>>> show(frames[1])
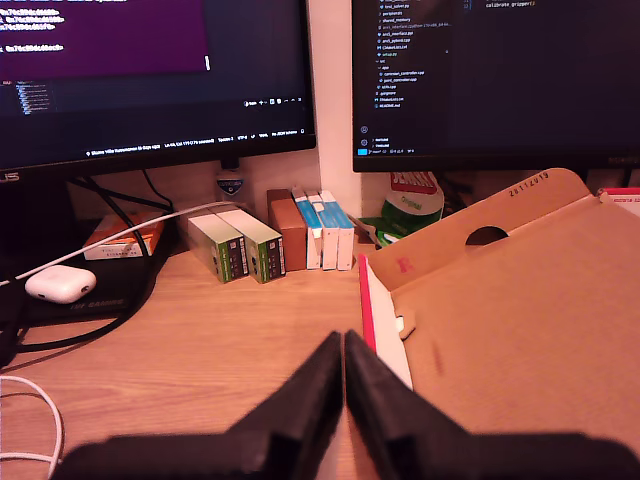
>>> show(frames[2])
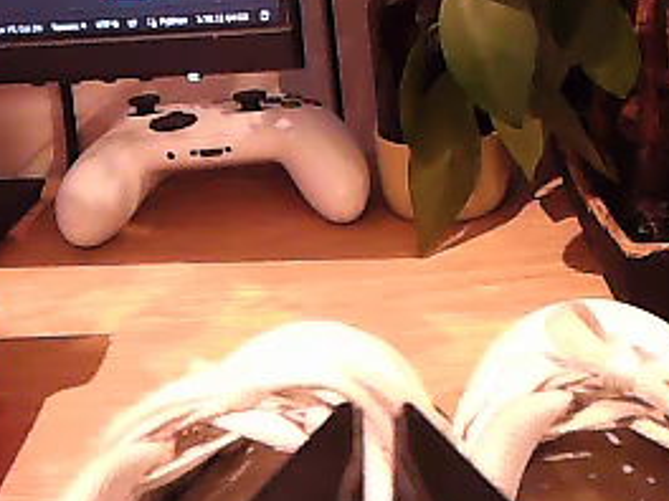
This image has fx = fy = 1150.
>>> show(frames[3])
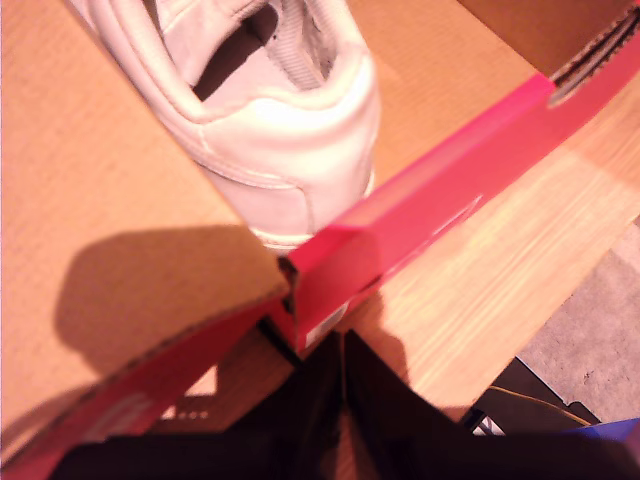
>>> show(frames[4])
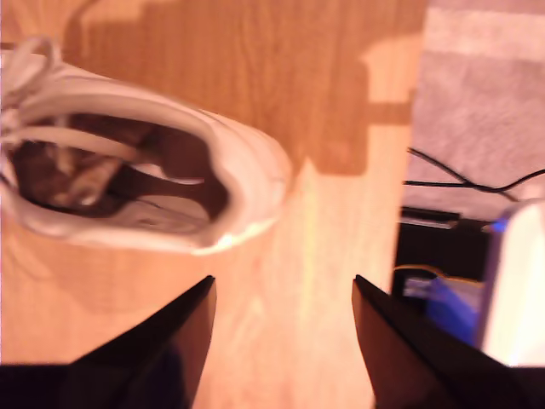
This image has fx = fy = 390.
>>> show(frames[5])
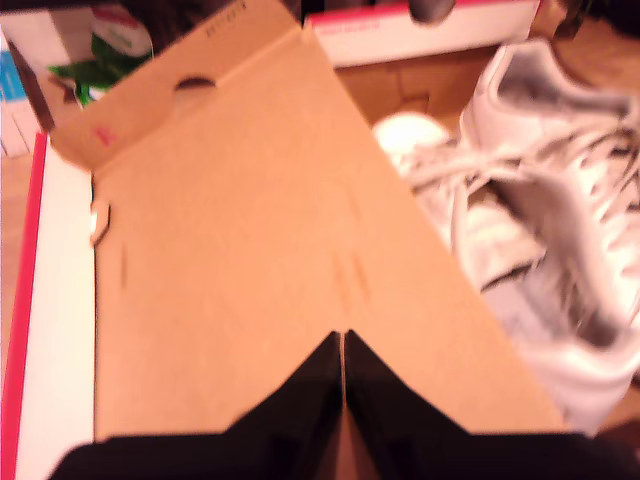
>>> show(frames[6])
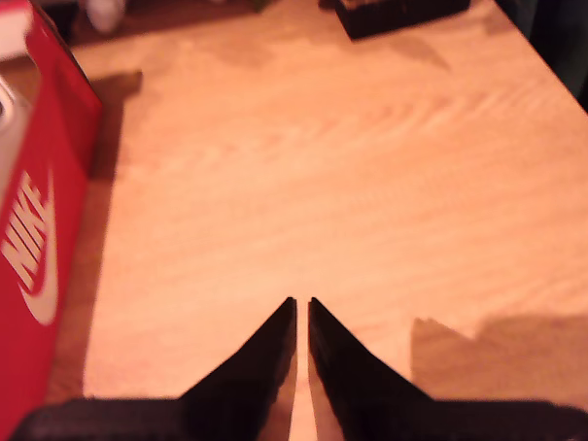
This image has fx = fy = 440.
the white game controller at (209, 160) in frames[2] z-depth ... 0.590 meters
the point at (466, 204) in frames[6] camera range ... 0.301 meters
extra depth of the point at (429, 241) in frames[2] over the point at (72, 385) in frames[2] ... 0.070 meters
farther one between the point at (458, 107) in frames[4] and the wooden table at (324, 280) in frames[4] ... The point at (458, 107) in frames[4]
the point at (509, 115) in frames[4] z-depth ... 0.947 meters
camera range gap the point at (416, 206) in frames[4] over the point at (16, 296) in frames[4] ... 0.709 meters
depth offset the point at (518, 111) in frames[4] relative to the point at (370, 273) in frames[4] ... 0.677 meters
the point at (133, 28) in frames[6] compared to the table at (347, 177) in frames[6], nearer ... The table at (347, 177) in frames[6]
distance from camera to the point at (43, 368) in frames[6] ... 0.279 meters
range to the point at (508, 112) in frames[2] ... 0.429 meters
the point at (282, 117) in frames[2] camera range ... 0.587 meters
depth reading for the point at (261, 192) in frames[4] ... 0.193 meters
